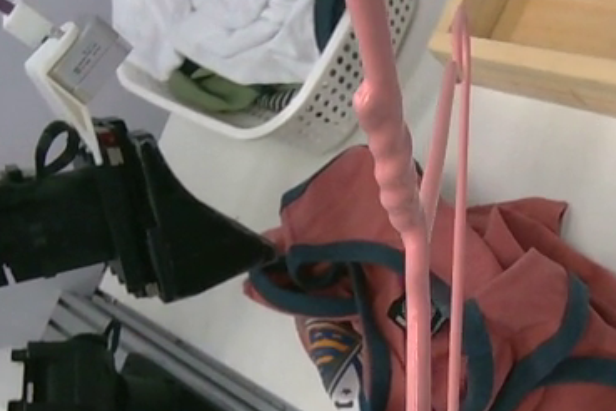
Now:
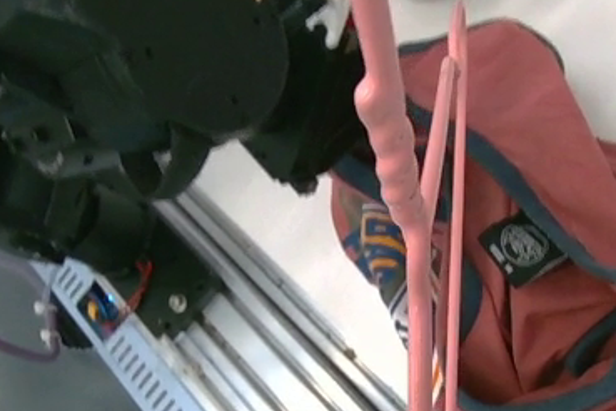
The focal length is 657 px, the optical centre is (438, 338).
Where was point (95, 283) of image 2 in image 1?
out of view
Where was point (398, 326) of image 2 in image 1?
[338, 405]
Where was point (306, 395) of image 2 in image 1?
out of view
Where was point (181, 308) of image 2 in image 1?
out of view
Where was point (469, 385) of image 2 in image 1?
out of view
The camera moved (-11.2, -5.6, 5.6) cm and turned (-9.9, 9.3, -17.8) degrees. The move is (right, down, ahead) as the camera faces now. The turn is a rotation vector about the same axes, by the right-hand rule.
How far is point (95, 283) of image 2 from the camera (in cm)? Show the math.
Same point in image 1: out of view, so can't triangulate
Depth by eye ~ 55.3 cm
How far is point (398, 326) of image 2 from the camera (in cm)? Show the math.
Same point in image 1: (338, 405)
Lens distortion: small
With the camera's turn undone = (338, 405) rotated by (9.9, -9.3, 17.8) degrees = (228, 241)
Parallax in x = 228 - 398 = -170 px
Pixels from centre = 228 - 438 = -210 px
Depth = (focal length * move right - pixels from centre * move ahead) / parallax = (657 * (-11.2) - (-210) * 5.6) / (-170) = (-7358.4 - (-1176)) / (-170) = -6182.4 / (-170) = 36.4 cm
